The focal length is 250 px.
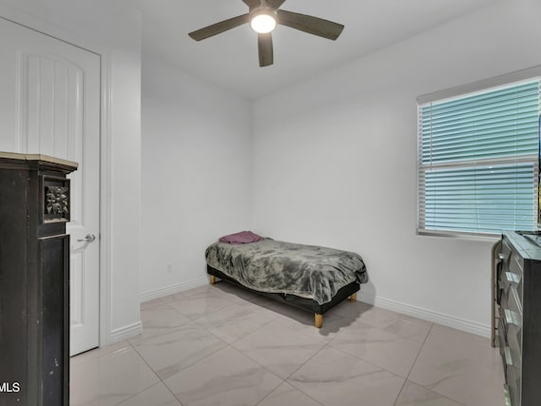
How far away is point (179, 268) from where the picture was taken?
320 centimetres

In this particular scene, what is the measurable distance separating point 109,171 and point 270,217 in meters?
2.40

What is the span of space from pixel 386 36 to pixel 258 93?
1927 mm

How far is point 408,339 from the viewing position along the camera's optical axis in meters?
2.22

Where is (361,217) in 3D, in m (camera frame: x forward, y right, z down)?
(3.03, 1.08, 0.17)

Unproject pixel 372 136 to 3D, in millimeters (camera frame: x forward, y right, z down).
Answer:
(2942, 1166, -770)

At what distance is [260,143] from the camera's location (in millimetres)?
4125

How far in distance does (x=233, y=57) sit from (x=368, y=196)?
2299 millimetres

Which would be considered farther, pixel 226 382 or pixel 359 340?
pixel 359 340

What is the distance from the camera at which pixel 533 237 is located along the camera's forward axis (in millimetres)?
1594

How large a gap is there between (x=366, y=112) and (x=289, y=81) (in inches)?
48.8

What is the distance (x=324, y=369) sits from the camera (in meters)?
1.80

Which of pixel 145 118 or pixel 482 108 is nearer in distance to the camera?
pixel 482 108

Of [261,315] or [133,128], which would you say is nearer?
[133,128]

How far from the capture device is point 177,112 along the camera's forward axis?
125 inches

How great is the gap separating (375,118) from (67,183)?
9.72 feet

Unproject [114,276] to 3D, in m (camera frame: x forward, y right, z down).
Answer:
(2.06, -1.34, 0.63)

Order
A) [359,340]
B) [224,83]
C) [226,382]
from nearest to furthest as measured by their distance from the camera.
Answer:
[226,382] < [359,340] < [224,83]

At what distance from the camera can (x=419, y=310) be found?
2.63 meters

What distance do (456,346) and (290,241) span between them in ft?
6.85

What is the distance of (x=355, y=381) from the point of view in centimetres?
169

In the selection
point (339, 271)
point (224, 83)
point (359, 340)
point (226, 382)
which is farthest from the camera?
point (224, 83)

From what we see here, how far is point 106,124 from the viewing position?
200cm
